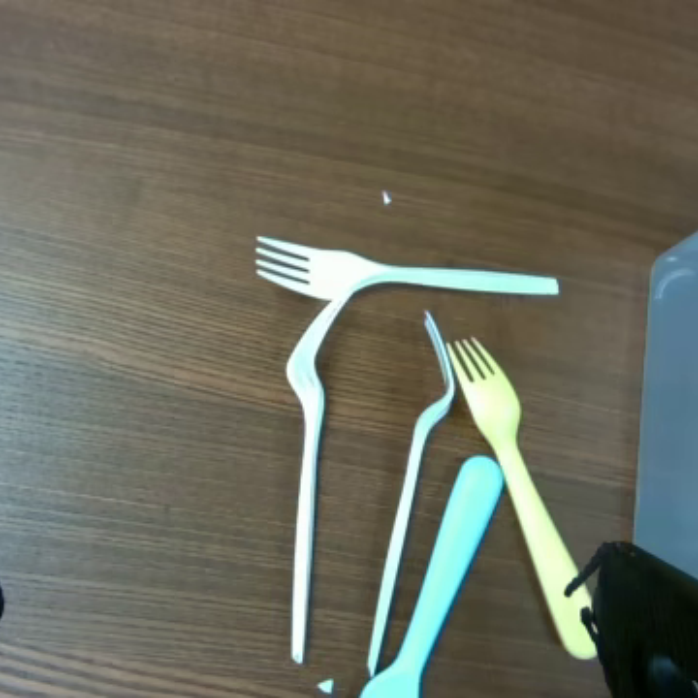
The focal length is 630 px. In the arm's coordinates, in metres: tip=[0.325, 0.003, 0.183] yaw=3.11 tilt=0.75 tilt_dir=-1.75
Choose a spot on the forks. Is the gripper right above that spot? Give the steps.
Forks: pixel (309, 466)
Going straight down, the gripper lands at: (237, 544)
Error right in the image ≈ 0.032 m
Error up in the image ≈ 0.035 m
Image right, in the arm's axes = (cos(yaw), sin(yaw)) = (cos(3.11), sin(3.11)) = (-1.000, 0.032)
Image up, in the arm's axes = (-sin(yaw), cos(yaw)) = (-0.032, -1.000)
Move = error right * image right + error up * image up = 0.032 * (-1.000, 0.032) + 0.035 * (-0.032, -1.000) = (-0.033, -0.034) m
Target = tip + move = (0.325, 0.003) + (-0.033, -0.034) = (0.292, -0.031) m
Distance to move = sqrt((-0.033)^2 + (-0.034)^2) = 0.047 m
Lined up (within 0.02 m)? 0.047 >= 0.02, so no
